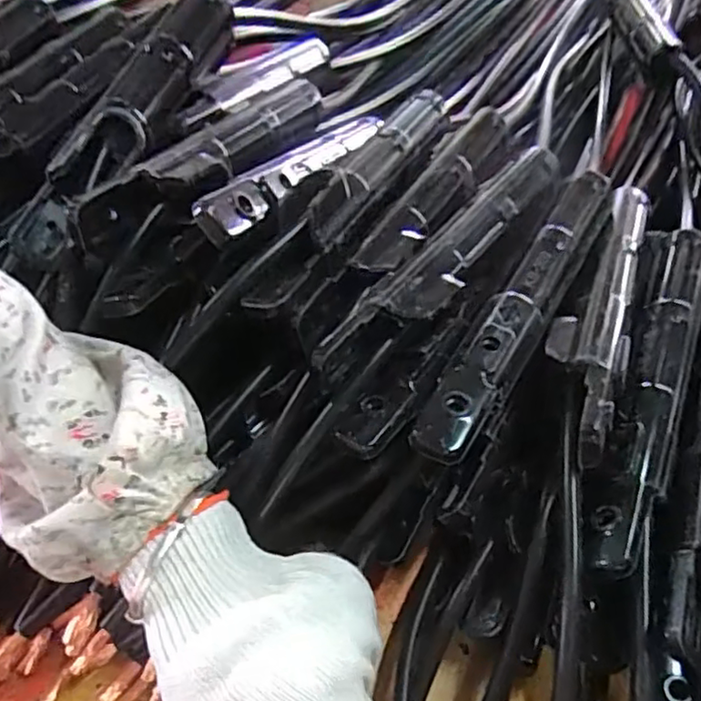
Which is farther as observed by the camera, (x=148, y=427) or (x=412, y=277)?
(x=412, y=277)

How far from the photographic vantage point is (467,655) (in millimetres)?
304

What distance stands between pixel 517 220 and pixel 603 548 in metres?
0.177

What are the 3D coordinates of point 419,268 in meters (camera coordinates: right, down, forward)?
(0.032, -0.032, 0.311)

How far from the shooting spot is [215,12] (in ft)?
1.374

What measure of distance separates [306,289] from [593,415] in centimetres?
14.0

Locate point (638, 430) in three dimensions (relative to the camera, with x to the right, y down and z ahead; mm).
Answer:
(123, 37, 273)

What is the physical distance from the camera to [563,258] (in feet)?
1.091

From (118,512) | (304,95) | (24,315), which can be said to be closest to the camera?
(118,512)

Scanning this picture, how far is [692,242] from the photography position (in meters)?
0.343

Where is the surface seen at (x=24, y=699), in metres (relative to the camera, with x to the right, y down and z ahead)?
(-0.161, 0.173, 0.294)

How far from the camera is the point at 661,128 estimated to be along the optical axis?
55.6cm

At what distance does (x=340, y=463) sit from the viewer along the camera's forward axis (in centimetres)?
31.0

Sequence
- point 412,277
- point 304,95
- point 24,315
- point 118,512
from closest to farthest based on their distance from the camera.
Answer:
1. point 118,512
2. point 24,315
3. point 412,277
4. point 304,95

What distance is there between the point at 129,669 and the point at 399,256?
24.1 centimetres

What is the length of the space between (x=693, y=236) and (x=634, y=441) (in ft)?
0.427

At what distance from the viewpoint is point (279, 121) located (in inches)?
16.31

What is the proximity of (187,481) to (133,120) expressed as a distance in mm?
190

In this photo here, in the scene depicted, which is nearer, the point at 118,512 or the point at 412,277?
the point at 118,512

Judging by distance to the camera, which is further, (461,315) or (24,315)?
(461,315)

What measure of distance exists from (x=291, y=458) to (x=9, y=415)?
4.42 inches

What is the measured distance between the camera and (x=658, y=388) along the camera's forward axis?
291mm

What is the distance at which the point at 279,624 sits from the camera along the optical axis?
8.70 inches
